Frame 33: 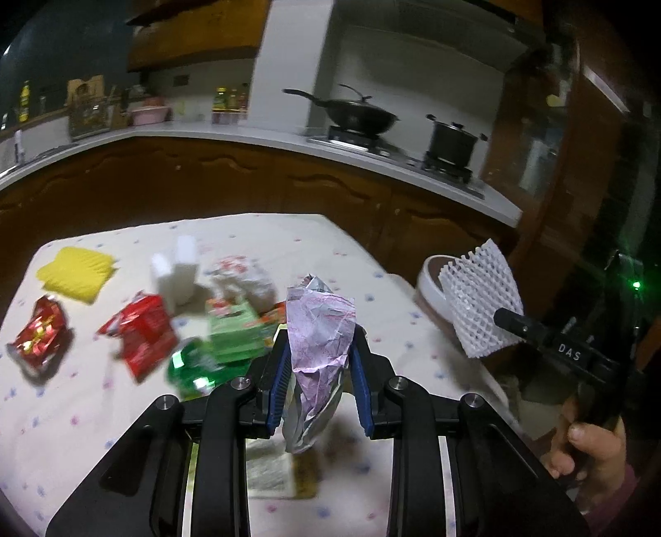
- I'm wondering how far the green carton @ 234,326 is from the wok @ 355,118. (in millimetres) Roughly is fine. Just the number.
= 1015
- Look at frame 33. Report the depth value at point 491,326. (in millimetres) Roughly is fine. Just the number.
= 202
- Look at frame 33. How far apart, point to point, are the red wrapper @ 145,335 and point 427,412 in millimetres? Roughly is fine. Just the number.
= 247
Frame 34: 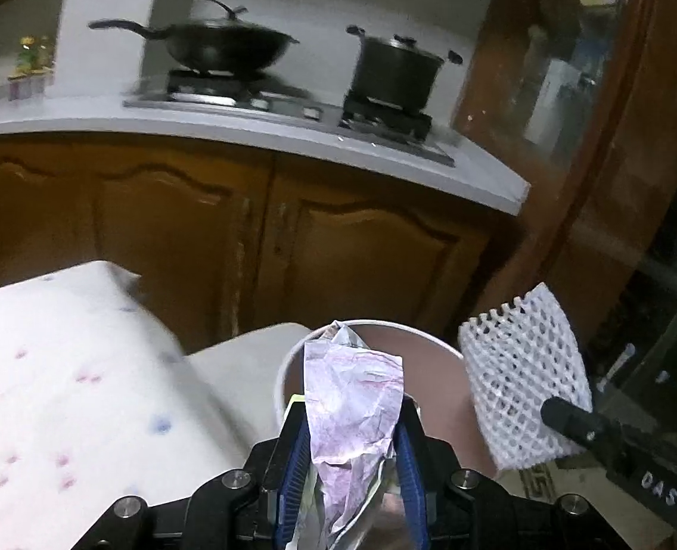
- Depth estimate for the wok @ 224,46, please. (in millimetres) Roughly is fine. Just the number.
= 709
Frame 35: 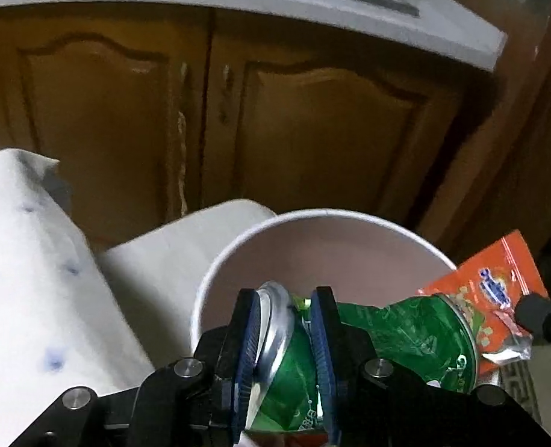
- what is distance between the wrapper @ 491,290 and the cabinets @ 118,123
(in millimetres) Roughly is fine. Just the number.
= 672
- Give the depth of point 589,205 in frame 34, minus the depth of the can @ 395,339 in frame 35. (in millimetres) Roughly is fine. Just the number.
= 406
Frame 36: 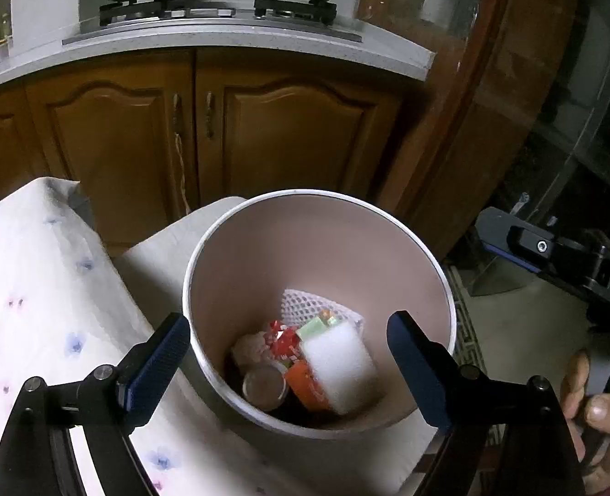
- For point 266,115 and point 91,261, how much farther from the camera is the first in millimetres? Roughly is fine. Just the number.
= 356
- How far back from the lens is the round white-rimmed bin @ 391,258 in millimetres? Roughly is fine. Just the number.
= 265
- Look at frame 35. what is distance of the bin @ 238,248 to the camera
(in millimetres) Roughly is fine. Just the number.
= 246
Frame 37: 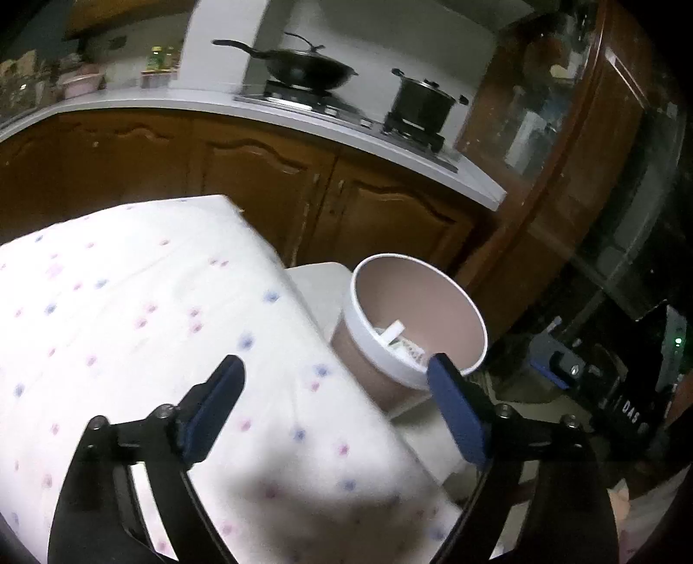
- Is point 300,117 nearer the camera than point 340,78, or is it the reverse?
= point 300,117
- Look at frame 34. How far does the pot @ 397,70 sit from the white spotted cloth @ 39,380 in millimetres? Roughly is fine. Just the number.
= 872
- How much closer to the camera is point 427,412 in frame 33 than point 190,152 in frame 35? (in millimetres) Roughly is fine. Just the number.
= 633
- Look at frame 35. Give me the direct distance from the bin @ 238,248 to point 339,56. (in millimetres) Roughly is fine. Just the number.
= 439
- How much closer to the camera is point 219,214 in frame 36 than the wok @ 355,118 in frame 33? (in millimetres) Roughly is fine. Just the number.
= 383
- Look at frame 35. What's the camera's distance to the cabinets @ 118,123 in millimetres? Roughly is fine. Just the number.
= 647
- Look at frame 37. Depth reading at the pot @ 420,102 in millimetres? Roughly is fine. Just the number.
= 709
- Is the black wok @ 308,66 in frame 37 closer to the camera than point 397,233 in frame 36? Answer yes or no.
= No.
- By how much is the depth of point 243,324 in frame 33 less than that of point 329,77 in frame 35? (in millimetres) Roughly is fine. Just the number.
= 361
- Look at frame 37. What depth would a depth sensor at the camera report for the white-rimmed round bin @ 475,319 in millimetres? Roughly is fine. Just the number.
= 348
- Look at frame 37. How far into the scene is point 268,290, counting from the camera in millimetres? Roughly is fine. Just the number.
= 287
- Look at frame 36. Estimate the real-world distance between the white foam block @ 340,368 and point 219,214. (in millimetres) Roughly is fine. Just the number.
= 411
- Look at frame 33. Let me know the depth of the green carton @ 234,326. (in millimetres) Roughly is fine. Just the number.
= 214
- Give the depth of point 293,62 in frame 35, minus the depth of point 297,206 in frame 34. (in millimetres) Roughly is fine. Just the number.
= -130
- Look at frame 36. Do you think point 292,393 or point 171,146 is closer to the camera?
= point 292,393
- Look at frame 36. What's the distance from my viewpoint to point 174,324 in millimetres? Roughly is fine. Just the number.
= 96
